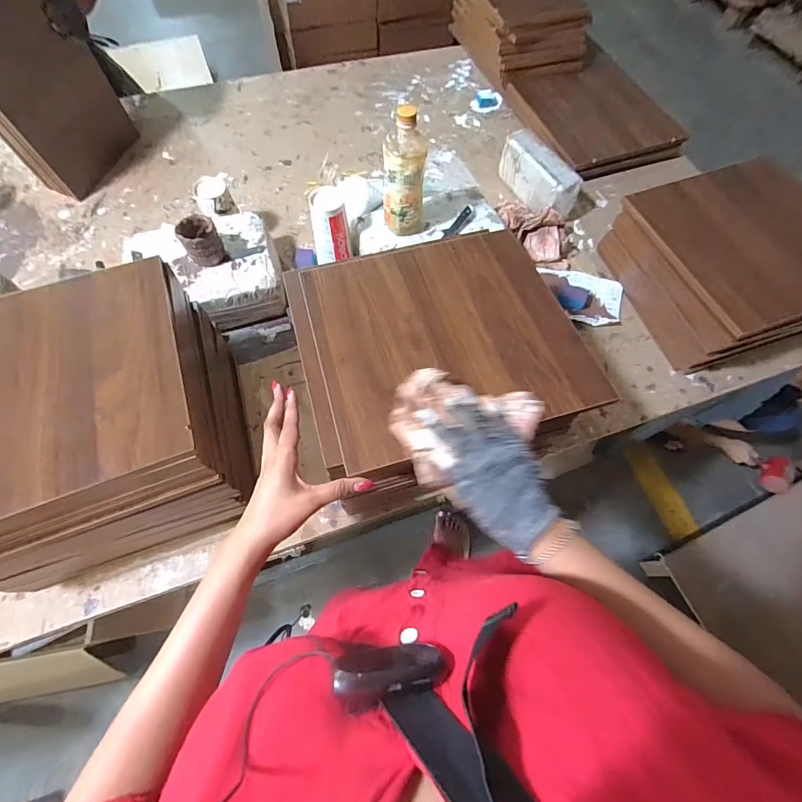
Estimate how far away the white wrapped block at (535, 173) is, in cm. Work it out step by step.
Opposite edges: (503, 148), (573, 208)
Actual span ≈ 21.0 cm
Span in pixels = √((573 − 503)² + (208 − 148)²) = 92 px
Focal length ≈ 390 px
Distance from the camera = focal length × actual span / span in pixels = 390 × 21.0 / 92 = 89.0 cm
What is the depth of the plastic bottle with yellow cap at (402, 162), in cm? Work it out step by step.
Opposite edges: (404, 104), (404, 236)
Actual span ≈ 22.6 cm
Span in pixels = 236 − 104 = 132 px
Distance from the camera = focal length × actual span / span in pixels = 390 × 22.6 / 132 = 66.8 cm
